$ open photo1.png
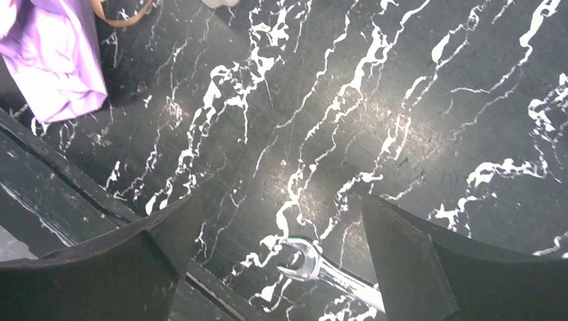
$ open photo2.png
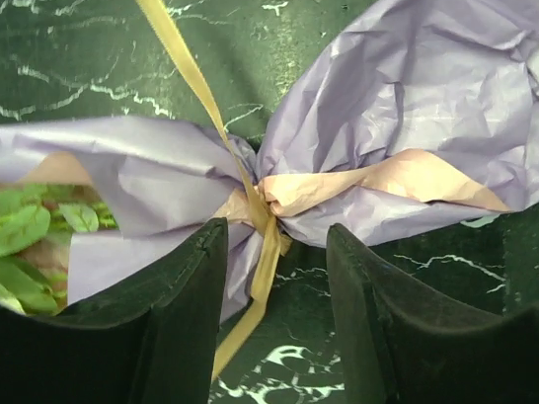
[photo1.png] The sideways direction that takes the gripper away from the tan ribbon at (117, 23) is right.
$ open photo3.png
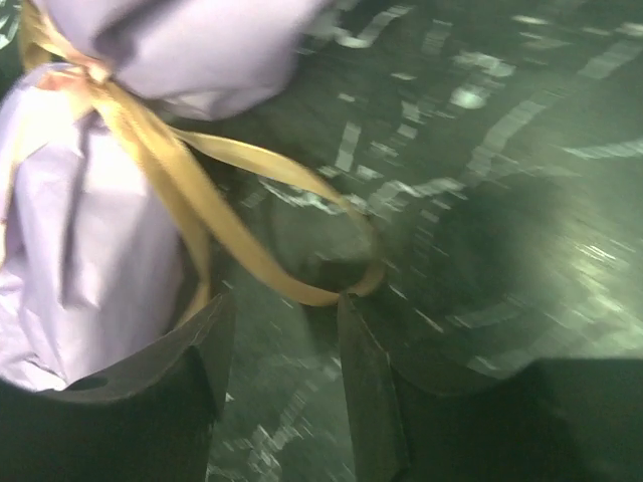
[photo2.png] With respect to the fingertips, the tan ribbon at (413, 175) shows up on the right side of the frame.
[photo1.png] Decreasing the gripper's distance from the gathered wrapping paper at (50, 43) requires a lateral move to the left.
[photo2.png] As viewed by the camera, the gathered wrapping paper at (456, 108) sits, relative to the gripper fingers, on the right.
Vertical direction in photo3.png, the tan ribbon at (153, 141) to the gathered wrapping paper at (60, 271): down.
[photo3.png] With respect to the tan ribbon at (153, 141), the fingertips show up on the right side of the frame.
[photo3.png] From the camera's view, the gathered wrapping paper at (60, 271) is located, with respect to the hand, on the left.
